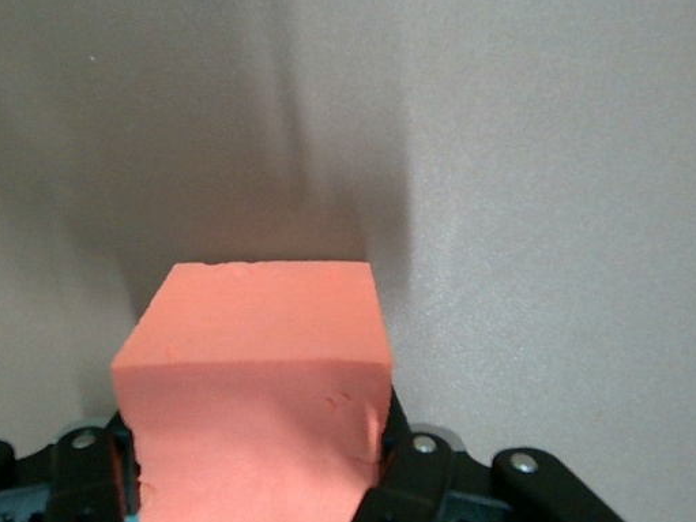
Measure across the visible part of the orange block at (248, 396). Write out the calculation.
True size ≈ 5.7 cm
Opposite edges: (117, 396), (390, 396)
Size in pixels = 390 − 117 = 273 px
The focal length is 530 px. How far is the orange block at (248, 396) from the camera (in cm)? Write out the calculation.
Depth = focal length × true size ÷ size in pixels = 530 × 5.7 ÷ 273 = 11.1 cm
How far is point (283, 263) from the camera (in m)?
0.165
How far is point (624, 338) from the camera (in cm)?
17.1
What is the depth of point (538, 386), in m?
0.176
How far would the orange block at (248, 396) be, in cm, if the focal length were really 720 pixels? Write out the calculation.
Depth = focal length × true size ÷ size in pixels = 720 × 5.7 ÷ 273 = 15.0 cm
